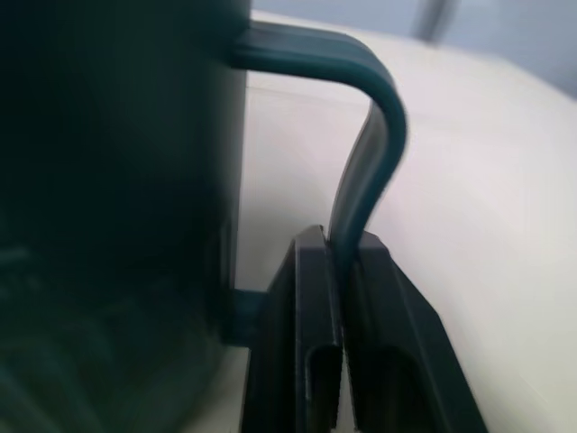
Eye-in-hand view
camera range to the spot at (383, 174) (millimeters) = 63
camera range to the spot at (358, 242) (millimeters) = 71
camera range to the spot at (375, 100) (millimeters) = 61
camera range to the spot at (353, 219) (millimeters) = 68
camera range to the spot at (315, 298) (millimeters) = 62
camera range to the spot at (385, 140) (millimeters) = 62
